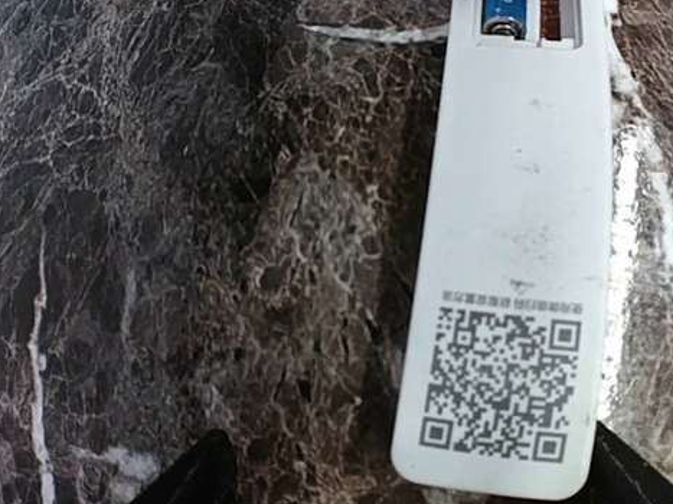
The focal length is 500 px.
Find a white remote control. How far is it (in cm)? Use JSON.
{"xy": [507, 326], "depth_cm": 8.3}
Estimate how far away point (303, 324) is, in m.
0.108
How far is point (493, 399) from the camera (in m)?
0.079
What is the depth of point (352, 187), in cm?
11.6
